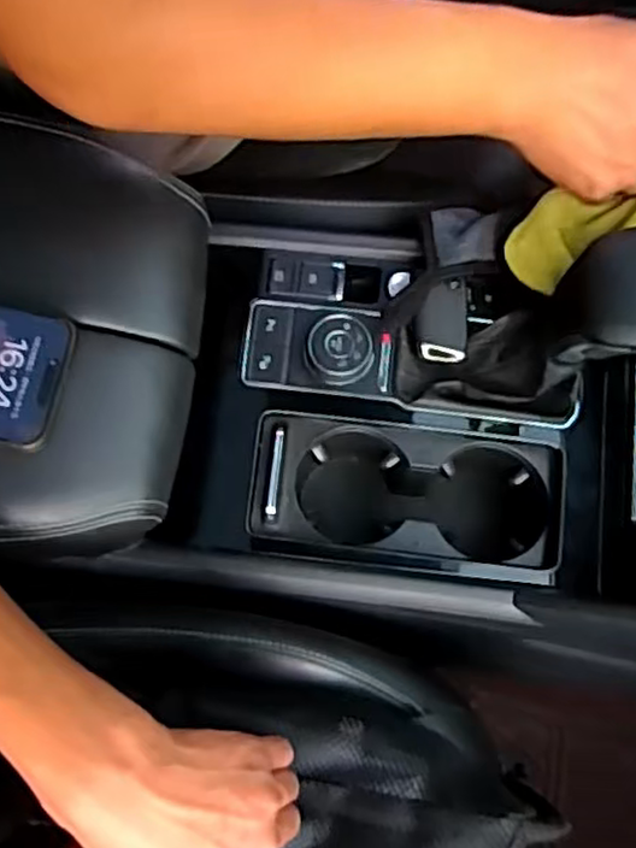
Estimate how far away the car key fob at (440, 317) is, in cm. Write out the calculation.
Edge pixels: (443, 281), (442, 363)
Actual size ~ 5.7 cm
Size in the image = sqrt((443 - 442)**2 + (363 - 281)**2) = 82 px
Focal length ~ 800 px
Distance from the camera = focal length * actual size / size in the image = 800 * 5.7 / 82 = 55.6 cm
